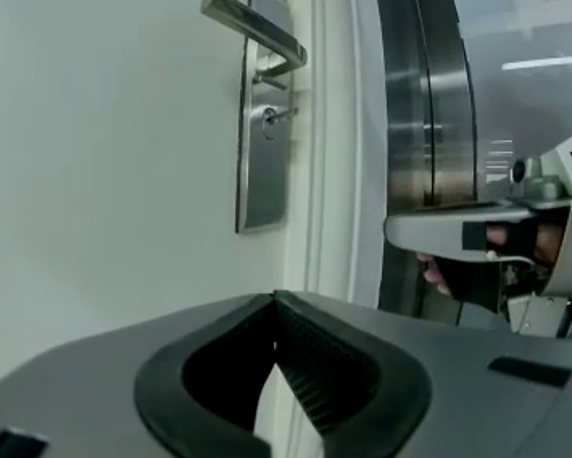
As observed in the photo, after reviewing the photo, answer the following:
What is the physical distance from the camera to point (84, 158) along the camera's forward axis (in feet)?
0.481

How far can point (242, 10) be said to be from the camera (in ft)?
0.483

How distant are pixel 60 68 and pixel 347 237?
382mm

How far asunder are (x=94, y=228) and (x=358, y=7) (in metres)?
0.497

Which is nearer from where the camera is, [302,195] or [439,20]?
[302,195]

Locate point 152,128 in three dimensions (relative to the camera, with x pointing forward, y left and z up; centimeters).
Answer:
(18.1, 11.7, 8.4)

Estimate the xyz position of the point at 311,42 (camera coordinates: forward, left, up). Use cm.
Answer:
(26.9, -3.9, 25.0)

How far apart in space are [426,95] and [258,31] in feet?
1.688

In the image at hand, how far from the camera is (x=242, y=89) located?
0.239 m

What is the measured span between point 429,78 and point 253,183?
0.566 meters

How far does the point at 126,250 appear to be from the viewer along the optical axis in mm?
186

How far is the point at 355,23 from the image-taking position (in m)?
0.306

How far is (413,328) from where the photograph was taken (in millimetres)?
77

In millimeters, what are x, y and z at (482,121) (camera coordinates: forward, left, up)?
(466, -484, 234)

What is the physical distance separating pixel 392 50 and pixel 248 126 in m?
0.474

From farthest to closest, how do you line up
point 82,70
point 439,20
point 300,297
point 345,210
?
point 439,20 → point 345,210 → point 82,70 → point 300,297

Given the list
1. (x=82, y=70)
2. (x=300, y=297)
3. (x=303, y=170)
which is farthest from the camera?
(x=303, y=170)

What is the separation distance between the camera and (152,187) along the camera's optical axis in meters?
0.193

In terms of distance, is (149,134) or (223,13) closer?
(223,13)

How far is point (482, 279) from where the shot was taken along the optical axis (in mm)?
163

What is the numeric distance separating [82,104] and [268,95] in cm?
19.5

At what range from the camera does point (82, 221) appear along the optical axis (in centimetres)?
15.6

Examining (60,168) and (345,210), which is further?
(345,210)
